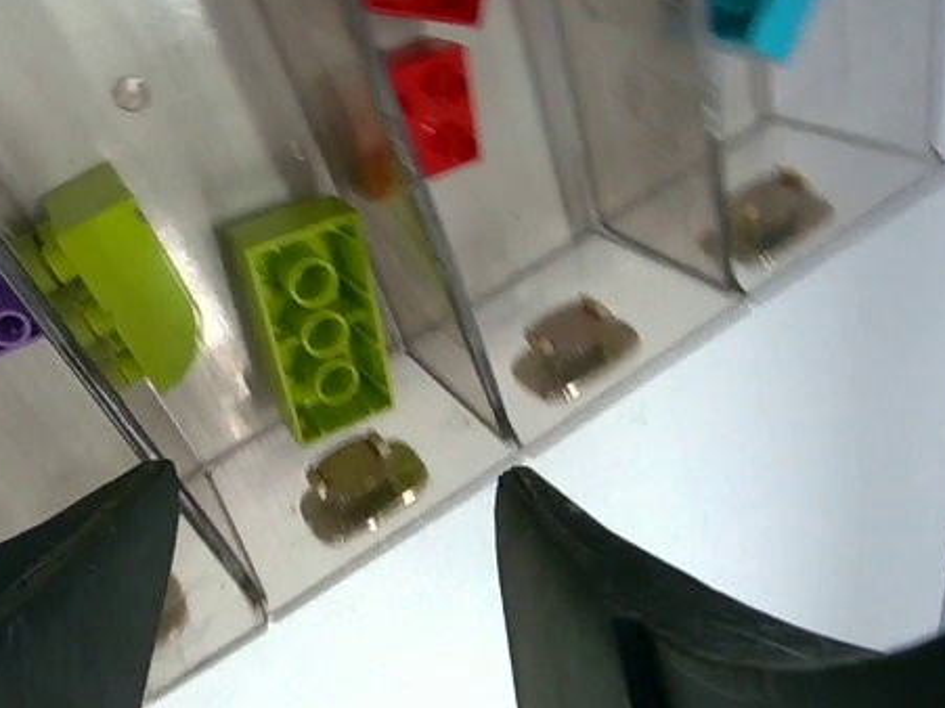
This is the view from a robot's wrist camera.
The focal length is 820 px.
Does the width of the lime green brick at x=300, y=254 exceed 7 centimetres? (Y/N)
N
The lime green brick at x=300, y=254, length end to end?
6.5 centimetres
